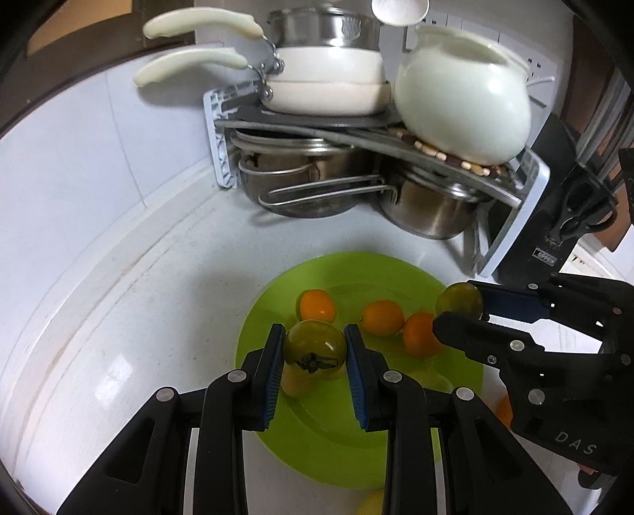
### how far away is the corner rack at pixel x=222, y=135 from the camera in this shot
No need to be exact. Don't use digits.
Twenty-nine centimetres.

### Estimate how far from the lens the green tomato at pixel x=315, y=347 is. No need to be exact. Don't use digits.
Ten centimetres.

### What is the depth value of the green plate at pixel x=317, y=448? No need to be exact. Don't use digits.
Fourteen centimetres.

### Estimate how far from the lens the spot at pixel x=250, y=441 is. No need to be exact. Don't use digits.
Fifteen centimetres.

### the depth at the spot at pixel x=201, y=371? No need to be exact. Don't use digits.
Nineteen centimetres.

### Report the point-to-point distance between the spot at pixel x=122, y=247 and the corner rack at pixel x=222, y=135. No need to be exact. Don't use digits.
Twenty centimetres.

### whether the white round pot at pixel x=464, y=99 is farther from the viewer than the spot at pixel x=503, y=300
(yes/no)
Yes.

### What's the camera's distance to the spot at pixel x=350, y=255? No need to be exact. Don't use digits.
Twenty-six centimetres.

